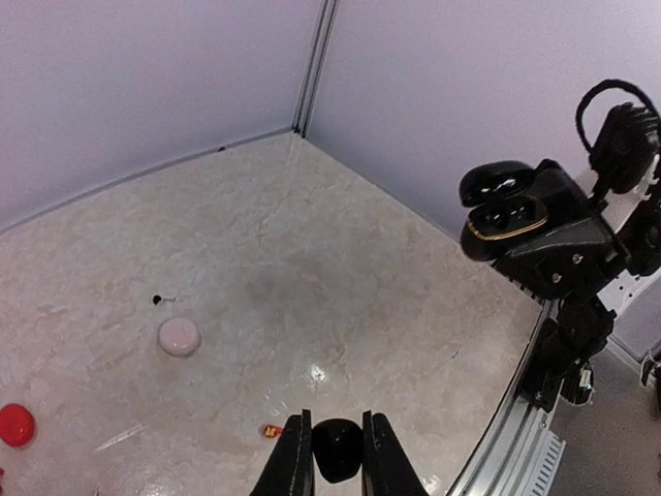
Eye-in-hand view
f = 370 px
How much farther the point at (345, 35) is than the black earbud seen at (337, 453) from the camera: 66.5 cm.
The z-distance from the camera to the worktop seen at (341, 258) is 58.7 cm.
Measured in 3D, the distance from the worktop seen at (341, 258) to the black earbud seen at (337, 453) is 50.5 cm.
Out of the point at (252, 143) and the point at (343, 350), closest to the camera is the point at (343, 350).
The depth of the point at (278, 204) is 65.2 cm.
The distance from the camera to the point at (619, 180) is 17.1 cm.
